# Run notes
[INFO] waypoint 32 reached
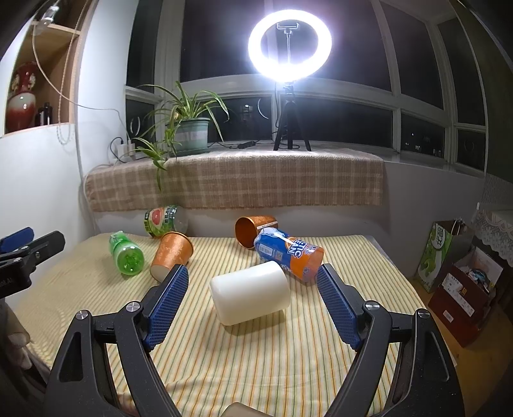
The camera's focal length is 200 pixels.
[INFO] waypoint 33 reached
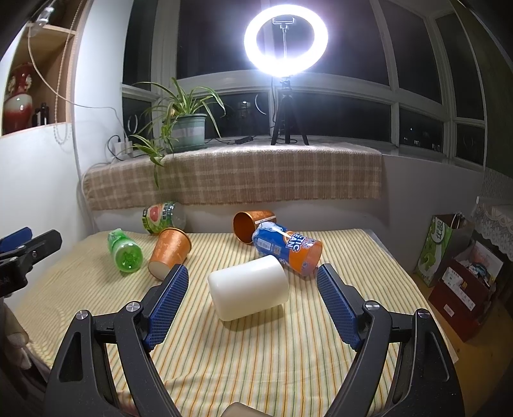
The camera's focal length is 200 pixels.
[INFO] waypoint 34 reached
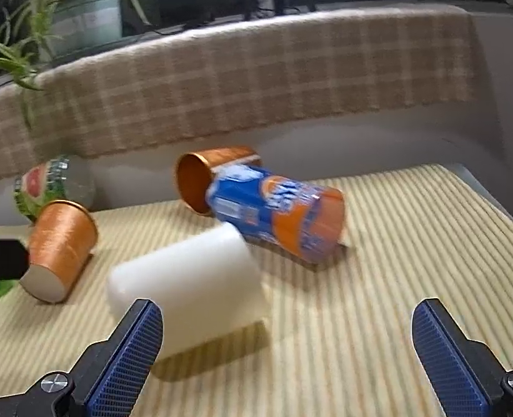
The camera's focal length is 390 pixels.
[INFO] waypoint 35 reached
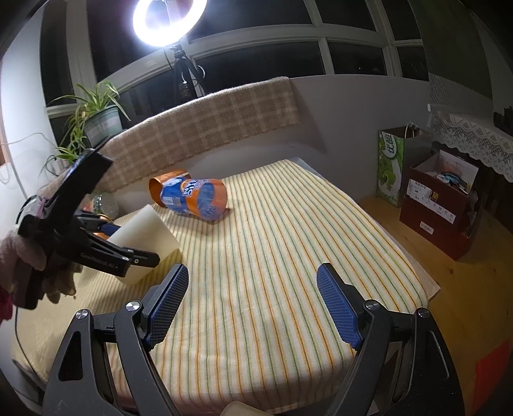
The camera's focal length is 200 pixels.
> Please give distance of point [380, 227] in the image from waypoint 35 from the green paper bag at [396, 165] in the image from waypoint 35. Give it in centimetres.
It comes to 44.0 cm.
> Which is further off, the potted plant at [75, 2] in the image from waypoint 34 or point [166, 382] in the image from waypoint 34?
The potted plant at [75, 2] in the image from waypoint 34 is the more distant one.
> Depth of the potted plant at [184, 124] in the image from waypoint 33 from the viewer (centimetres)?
Approximately 52.4 cm.
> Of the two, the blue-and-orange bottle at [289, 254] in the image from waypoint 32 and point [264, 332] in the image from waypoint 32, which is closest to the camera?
Going with point [264, 332] in the image from waypoint 32.
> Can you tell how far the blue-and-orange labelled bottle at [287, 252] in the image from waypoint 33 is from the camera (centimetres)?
That's 31.4 cm.
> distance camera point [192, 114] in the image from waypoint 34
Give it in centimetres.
It's roughly 46.1 cm from the lens.
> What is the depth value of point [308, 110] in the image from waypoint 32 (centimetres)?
Depth: 106.8 cm.
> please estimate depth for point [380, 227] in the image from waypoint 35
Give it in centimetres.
About 19.7 cm.
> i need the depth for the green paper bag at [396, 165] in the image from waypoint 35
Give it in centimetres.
Its depth is about 48.0 cm.
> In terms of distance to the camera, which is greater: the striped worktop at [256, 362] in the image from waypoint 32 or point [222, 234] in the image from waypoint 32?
That's point [222, 234] in the image from waypoint 32.
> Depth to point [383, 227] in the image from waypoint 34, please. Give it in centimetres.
34.8 cm.
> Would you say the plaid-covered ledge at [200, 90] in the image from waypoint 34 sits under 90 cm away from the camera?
yes
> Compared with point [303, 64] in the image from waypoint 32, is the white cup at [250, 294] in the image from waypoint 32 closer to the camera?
yes
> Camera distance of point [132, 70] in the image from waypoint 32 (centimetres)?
About 70.9 cm.
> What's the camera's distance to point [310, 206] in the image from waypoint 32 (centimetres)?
The depth is 48.4 cm.
